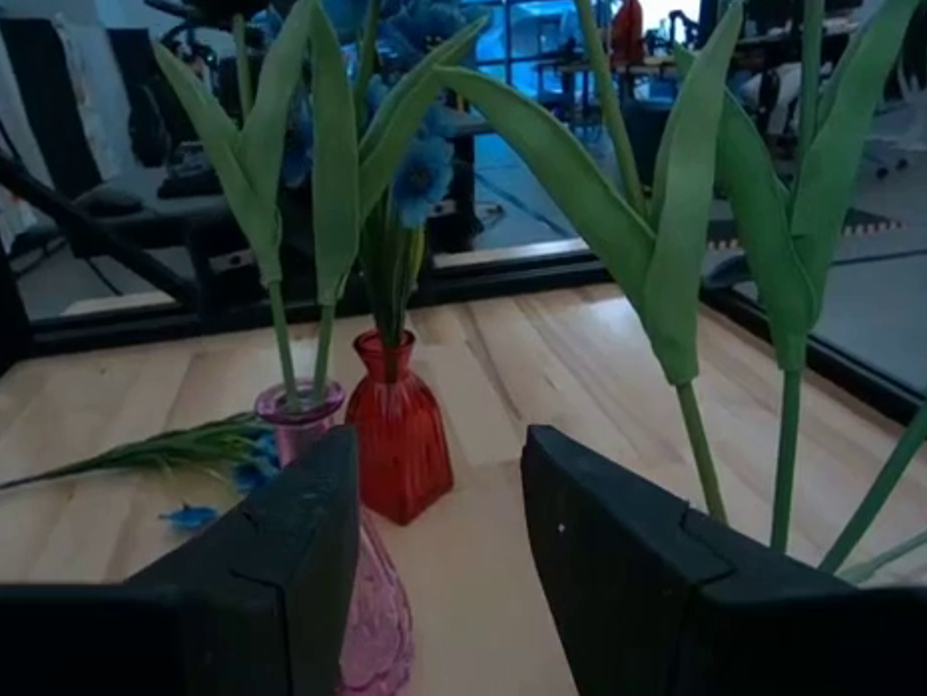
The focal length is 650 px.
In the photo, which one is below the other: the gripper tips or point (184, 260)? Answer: the gripper tips
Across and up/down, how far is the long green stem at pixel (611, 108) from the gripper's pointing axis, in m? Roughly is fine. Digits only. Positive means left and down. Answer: [-0.05, -0.05]
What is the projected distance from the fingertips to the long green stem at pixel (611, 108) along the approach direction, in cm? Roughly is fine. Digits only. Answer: 10
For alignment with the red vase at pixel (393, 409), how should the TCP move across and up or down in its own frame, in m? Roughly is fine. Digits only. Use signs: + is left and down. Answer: [0.01, 0.11]
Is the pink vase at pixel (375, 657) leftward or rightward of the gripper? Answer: left
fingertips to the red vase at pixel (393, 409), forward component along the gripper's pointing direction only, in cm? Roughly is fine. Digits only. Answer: 24
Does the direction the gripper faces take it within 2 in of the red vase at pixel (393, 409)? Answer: no
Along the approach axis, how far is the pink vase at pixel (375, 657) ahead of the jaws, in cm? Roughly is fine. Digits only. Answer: 11
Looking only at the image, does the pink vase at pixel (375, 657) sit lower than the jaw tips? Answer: yes
